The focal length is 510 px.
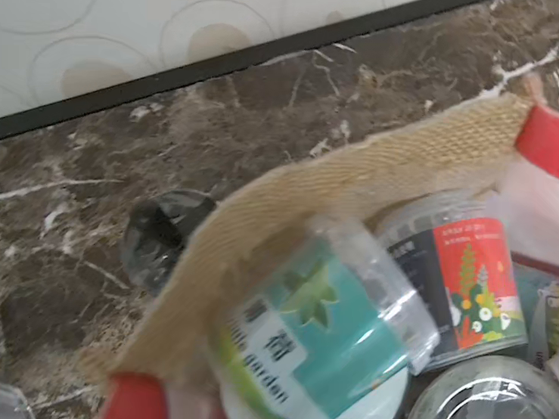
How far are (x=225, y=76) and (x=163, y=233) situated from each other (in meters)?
0.238

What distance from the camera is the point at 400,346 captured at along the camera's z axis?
0.169 meters

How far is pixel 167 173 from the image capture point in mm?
477

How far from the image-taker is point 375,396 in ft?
0.694

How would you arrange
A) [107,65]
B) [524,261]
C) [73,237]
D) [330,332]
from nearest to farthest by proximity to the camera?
[330,332]
[524,261]
[73,237]
[107,65]

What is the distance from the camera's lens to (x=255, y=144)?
471 millimetres

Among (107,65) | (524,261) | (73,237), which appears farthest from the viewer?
(107,65)

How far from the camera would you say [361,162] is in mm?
182

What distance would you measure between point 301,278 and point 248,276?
0.025 m

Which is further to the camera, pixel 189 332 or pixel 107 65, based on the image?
pixel 107 65

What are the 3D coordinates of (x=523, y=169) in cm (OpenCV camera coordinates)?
(9.8, -1.6, 19.2)

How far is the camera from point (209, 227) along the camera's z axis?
0.565 feet

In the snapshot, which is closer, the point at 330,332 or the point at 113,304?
the point at 330,332

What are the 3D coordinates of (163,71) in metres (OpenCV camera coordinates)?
(-0.096, -0.116, 0.543)

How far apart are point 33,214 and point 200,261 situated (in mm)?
352

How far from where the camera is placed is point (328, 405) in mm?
172

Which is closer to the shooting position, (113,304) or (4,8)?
(113,304)

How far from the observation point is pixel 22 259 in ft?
1.550

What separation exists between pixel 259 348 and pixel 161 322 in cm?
3.0

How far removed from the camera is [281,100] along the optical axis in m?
0.483

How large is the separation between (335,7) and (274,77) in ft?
0.312

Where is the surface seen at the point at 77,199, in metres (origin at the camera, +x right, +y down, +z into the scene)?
(-0.154, -0.003, 0.485)

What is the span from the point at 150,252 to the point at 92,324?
14.6cm
